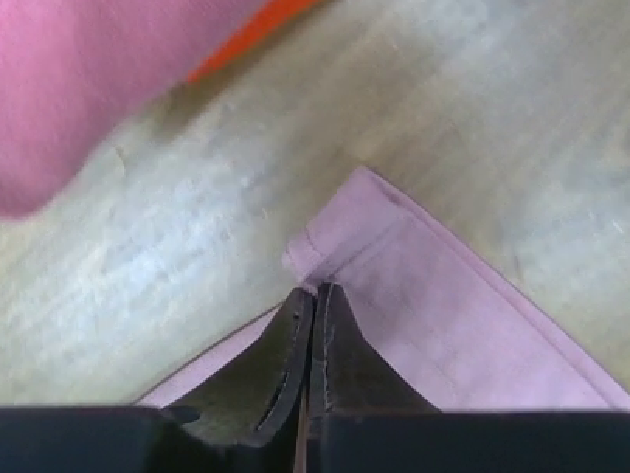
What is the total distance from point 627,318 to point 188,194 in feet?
0.39

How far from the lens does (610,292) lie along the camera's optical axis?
15.5 centimetres

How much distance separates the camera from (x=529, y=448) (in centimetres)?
3.2

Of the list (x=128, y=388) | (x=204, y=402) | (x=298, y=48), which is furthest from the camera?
(x=128, y=388)

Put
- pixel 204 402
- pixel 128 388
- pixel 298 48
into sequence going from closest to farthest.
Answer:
pixel 204 402
pixel 298 48
pixel 128 388

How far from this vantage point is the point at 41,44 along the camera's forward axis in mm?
87

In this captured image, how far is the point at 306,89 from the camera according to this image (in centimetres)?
15.1

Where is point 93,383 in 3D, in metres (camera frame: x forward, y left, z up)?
(0.174, 0.062, -0.041)

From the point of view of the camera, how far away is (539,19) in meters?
0.14

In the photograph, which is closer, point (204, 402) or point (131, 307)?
point (204, 402)

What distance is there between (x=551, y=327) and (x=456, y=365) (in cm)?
2.7

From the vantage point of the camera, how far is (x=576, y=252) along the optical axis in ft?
0.50

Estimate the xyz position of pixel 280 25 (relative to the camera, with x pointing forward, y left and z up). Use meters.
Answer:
(0.148, 0.008, 0.051)

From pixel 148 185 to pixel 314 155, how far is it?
1.73 inches

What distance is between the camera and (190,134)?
0.16 metres

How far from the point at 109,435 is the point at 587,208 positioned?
14.2 centimetres

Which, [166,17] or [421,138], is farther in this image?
[421,138]

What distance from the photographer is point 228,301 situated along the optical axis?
165 millimetres

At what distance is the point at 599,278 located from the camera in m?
0.15

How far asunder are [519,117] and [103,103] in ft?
0.32

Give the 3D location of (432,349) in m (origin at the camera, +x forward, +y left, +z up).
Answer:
(0.162, -0.031, -0.030)

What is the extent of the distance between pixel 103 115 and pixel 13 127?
1.3cm

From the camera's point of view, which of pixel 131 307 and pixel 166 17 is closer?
pixel 166 17
